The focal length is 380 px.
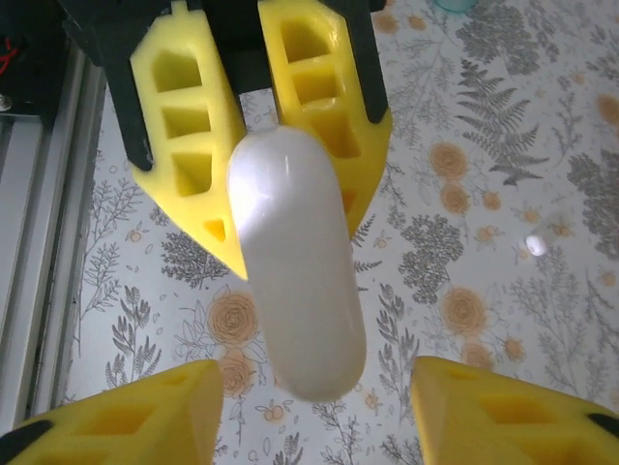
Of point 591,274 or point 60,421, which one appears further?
point 591,274

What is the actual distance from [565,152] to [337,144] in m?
0.415

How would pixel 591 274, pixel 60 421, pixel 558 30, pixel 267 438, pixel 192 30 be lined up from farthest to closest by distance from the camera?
pixel 558 30, pixel 591 274, pixel 267 438, pixel 192 30, pixel 60 421

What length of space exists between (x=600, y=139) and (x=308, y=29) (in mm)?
469

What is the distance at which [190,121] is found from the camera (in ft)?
0.303

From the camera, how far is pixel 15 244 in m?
0.278

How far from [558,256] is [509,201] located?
0.069 metres

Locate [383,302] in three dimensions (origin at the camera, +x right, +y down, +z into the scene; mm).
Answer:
(60, 59, 317)

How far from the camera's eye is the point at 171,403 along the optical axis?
6.9cm

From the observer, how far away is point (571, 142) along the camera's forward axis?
16.24 inches

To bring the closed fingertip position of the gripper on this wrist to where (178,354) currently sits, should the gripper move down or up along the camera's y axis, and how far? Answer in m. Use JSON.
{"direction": "down", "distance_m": 0.054}

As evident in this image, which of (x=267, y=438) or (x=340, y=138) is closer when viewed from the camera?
(x=340, y=138)

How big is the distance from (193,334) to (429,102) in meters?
0.320

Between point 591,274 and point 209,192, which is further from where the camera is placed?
point 591,274

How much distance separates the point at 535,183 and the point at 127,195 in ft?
1.277

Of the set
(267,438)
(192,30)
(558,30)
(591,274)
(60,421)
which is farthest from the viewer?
(558,30)

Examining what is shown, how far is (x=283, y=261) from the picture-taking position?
7.4cm

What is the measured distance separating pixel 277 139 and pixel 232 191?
0.54 inches

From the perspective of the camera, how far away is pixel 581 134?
41.9 cm

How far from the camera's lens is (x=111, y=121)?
0.324 m

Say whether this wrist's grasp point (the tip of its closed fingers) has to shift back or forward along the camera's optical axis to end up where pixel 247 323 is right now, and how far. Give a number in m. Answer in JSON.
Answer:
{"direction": "forward", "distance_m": 0.198}

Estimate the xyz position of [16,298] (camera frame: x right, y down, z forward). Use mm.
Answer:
(-211, 48, 267)

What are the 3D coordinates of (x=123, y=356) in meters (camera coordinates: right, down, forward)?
(-0.136, 0.089, 0.269)

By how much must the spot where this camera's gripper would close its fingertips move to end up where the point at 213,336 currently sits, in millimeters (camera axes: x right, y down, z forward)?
(-76, 43, 191)

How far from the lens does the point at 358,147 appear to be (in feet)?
0.304

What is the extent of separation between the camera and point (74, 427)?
0.062 meters

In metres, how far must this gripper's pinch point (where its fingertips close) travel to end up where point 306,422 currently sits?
0.211
